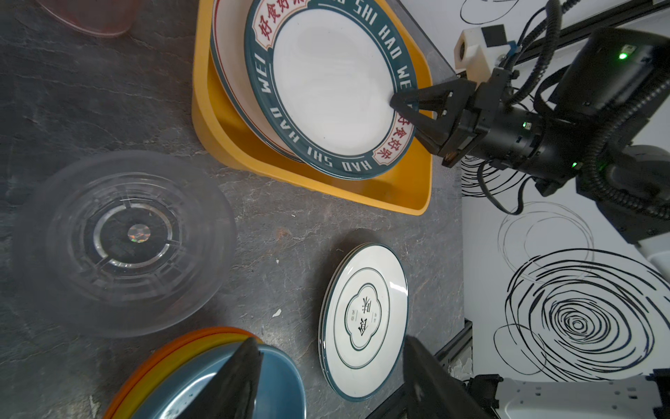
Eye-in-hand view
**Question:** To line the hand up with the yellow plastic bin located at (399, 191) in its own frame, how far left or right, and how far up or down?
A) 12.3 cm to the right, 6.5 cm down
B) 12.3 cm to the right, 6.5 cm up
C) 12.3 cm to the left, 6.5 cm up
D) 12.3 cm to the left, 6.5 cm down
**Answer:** A

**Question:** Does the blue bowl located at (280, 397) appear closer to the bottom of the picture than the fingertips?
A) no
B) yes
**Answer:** B

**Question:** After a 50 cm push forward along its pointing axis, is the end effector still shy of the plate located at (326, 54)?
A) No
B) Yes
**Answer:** A

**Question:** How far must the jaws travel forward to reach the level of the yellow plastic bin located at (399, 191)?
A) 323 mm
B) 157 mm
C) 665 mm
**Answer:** A

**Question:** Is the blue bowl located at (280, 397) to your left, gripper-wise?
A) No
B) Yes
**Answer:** B

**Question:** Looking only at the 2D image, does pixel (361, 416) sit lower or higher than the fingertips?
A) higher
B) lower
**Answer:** B

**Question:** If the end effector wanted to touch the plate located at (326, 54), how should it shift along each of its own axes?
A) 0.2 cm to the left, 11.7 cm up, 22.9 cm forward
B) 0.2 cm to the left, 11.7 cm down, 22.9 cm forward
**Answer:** A

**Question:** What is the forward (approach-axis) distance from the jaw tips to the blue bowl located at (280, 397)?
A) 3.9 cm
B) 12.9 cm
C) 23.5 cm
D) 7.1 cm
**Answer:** A

